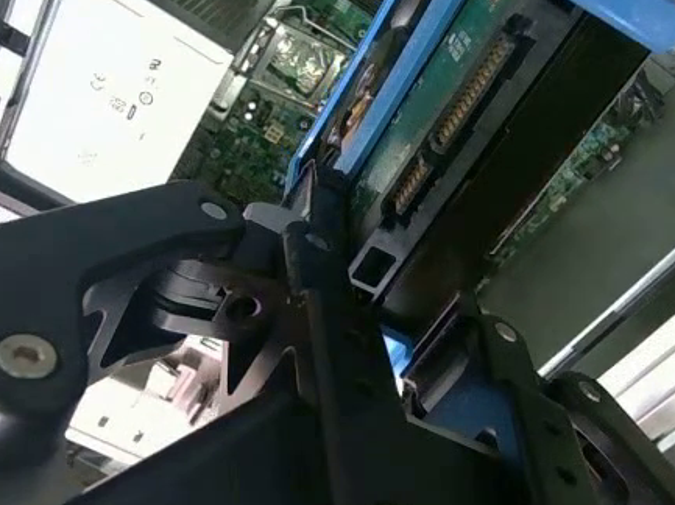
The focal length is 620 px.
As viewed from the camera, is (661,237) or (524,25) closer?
(524,25)

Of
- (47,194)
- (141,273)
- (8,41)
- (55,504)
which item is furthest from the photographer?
(47,194)

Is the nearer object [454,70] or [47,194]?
[454,70]

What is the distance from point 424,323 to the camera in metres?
0.14

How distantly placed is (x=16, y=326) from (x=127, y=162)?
0.26 m

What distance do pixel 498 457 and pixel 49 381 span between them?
0.06 metres

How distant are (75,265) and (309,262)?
0.129 feet

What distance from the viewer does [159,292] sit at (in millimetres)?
104

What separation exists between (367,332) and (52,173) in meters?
0.27

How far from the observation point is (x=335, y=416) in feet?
0.24

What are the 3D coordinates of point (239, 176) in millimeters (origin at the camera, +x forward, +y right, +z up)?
(464, -73, 56)

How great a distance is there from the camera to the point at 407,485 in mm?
70

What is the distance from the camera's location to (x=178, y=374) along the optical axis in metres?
0.58

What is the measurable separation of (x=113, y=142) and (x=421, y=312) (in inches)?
8.72

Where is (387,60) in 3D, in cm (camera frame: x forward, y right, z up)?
(17.8, 1.4, 5.5)

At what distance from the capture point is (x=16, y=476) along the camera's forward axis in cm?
6.4

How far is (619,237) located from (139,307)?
1.114 ft

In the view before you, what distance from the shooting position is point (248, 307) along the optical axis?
111mm

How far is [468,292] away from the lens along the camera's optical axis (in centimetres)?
13.5

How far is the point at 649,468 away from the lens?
0.10 metres

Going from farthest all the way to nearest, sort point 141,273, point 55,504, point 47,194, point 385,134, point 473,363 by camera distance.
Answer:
1. point 47,194
2. point 385,134
3. point 473,363
4. point 141,273
5. point 55,504

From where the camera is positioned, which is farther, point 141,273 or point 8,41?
point 8,41

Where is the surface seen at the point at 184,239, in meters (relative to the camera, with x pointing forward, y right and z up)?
(0.100, -0.025, 0.002)
